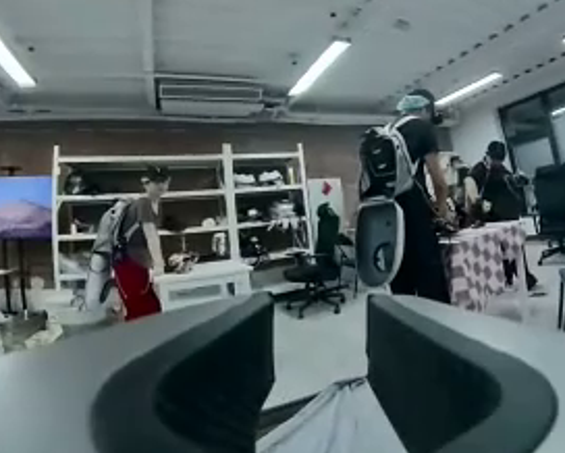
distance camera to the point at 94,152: 3.726 meters
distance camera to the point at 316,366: 2.294 meters
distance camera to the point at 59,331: 2.629 meters
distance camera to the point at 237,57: 3.219 meters
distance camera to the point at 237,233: 3.976 meters
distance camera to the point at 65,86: 3.359 meters
